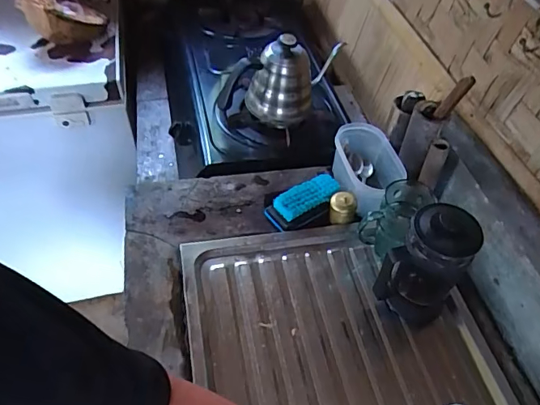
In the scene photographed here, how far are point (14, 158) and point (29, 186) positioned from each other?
0.263 feet

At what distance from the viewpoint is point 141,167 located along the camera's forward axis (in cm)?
100.9

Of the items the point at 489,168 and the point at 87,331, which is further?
the point at 489,168

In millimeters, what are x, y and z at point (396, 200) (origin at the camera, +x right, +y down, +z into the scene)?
(196, -3, 696)

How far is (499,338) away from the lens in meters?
0.64

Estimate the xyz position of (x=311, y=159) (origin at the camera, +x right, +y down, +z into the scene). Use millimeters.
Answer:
(82, -86, 901)

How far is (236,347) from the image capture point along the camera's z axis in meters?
0.61

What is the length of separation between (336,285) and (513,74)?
43.7 cm

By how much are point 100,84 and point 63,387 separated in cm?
88.8

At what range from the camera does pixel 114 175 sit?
1.19 meters

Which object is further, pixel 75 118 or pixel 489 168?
pixel 75 118

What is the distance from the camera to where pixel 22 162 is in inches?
44.23

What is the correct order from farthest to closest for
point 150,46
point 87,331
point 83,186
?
point 150,46 → point 83,186 → point 87,331

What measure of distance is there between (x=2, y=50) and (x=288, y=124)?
69.6 centimetres

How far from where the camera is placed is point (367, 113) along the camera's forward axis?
42.87 inches

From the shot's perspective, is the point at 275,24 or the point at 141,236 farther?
the point at 275,24

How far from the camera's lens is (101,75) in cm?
104.8

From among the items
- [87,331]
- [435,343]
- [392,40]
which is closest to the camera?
[87,331]

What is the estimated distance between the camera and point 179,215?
0.77m

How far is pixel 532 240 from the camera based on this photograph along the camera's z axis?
613 millimetres

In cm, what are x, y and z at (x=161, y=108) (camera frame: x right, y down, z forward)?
(-26.2, -22.7, 112.7)

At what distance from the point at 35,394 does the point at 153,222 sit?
519mm

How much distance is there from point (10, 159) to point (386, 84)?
0.90m
